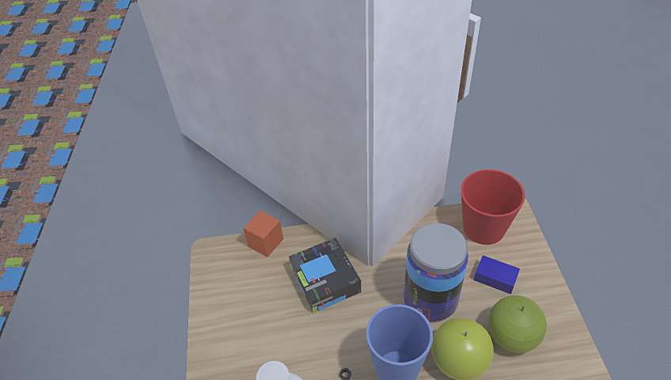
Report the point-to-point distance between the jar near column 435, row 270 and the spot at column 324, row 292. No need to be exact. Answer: 16 cm
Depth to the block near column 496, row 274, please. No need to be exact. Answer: 77 cm
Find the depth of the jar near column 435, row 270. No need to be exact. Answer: 66 cm
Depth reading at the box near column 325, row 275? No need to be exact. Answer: 77 cm
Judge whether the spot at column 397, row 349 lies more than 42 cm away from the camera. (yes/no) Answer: yes
